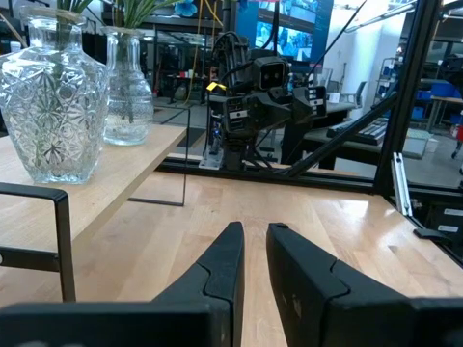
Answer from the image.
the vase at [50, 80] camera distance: 8 inches.
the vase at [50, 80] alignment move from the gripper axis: Left: 5 inches; up: 2 inches.
